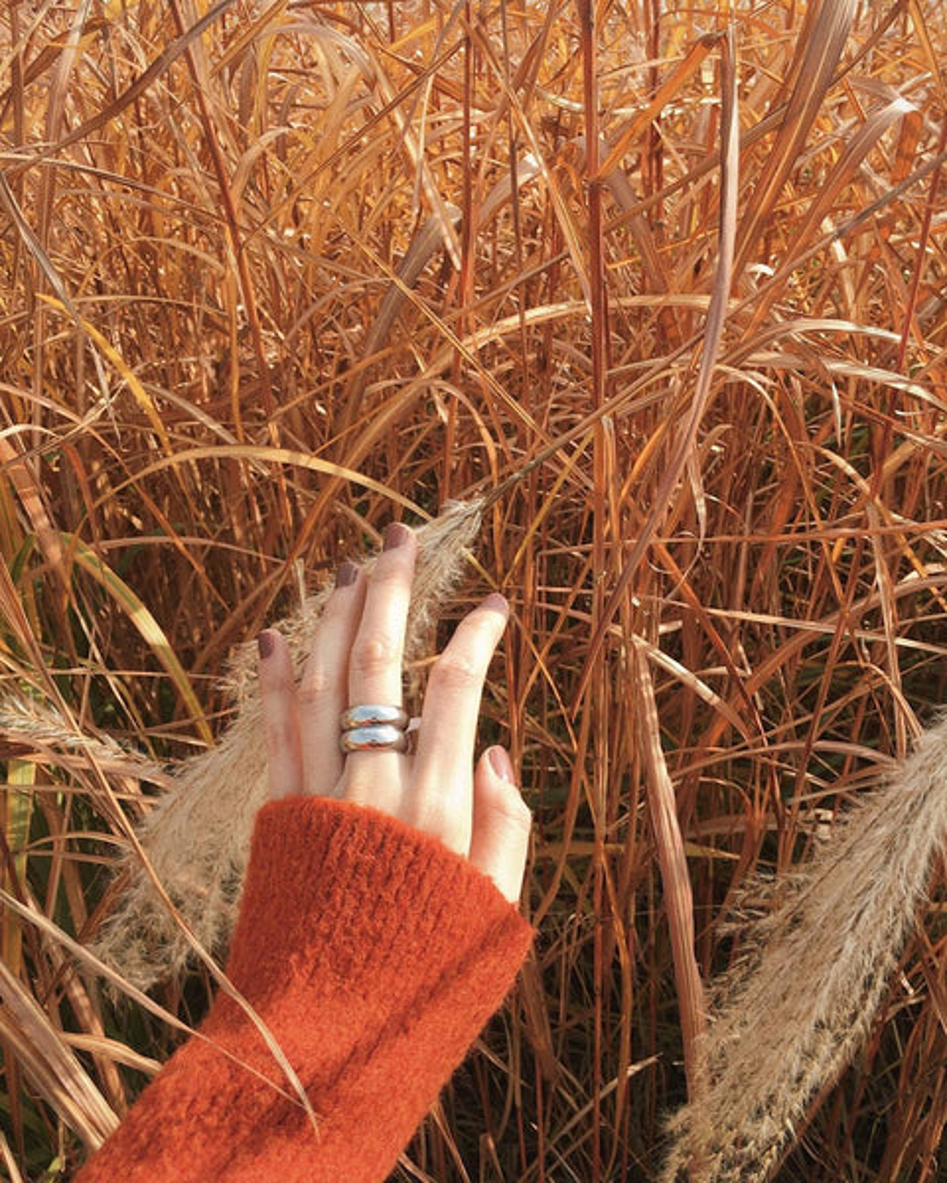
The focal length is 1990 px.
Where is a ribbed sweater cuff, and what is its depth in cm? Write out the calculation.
Location: (358, 904)
Opposite edges: (243, 896), (531, 931)
Apparent span = √((531 - 243)² + (931 - 896)²) = 290 px
True span ≈ 10.9 cm
Distance = focal length · true span / apparent span = 1990 · 10.9 / 290 = 74.8 cm
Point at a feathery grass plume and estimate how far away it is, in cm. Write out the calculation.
Location: (239, 789)
Opposite edges: (113, 963), (468, 501)
Apparent span = √((468 - 113)² + (963 - 501)²) = 583 px
True span ≈ 23.6 cm
Distance = focal length · true span / apparent span = 1990 · 23.6 / 583 = 80.6 cm
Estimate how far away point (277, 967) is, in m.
0.740
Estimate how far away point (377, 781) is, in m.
0.757
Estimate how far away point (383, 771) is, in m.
0.760
